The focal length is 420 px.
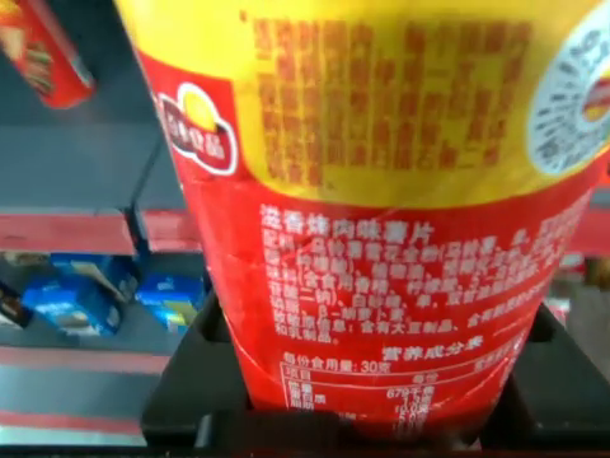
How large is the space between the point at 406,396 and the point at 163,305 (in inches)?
27.22

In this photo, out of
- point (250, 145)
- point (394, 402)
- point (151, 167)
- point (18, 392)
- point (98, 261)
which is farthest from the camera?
point (18, 392)

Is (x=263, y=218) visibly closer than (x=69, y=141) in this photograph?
Yes

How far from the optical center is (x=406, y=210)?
0.044 m

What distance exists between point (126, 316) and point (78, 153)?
17.45 inches

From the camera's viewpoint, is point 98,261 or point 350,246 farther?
point 98,261

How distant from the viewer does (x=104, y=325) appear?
0.766 m

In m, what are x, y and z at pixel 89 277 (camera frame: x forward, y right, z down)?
(0.729, -0.364, 0.084)

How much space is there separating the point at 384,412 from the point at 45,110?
0.607 metres

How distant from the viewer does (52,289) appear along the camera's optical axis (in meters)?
0.722

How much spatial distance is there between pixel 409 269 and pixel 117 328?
858 millimetres

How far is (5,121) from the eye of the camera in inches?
21.29

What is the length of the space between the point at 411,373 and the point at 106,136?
1.629 feet

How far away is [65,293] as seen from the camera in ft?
2.343

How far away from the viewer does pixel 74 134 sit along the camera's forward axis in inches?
19.44

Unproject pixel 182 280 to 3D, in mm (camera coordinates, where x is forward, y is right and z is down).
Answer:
(698, -200, 85)

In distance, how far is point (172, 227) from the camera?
0.413 meters

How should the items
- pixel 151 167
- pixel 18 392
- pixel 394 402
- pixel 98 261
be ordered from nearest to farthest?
pixel 394 402 → pixel 151 167 → pixel 98 261 → pixel 18 392

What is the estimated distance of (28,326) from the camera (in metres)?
0.858

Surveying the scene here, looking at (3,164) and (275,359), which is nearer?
(275,359)

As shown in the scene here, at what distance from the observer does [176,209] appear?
403 millimetres

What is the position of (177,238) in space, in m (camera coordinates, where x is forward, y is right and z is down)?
(0.419, -0.125, 0.010)

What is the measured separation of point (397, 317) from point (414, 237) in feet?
0.043
